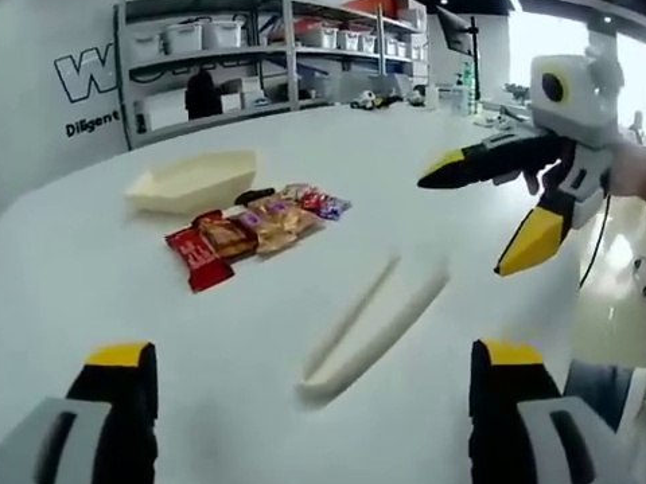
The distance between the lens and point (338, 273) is 21.8 cm.
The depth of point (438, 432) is 10.6 cm.
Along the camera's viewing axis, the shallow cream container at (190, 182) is 40.4 cm out.
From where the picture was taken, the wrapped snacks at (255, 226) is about 25.1 cm away.
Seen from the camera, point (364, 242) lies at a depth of 25.3 cm.
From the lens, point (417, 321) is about 17.0 cm away.
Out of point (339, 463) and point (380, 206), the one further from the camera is point (380, 206).
